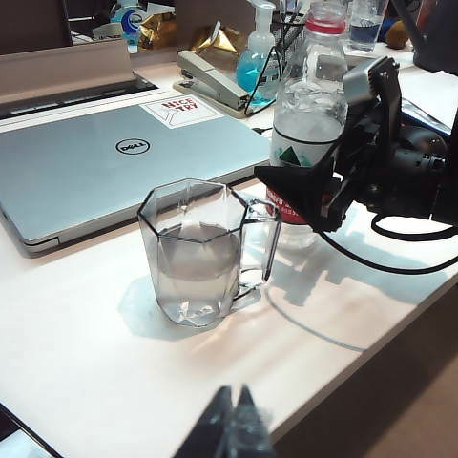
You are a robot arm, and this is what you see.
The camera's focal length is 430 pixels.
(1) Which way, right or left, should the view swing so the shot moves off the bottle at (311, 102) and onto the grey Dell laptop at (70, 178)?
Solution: left
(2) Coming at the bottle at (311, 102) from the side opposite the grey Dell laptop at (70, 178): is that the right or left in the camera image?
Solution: right
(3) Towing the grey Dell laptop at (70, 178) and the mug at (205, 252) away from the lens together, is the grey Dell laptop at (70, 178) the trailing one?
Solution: no
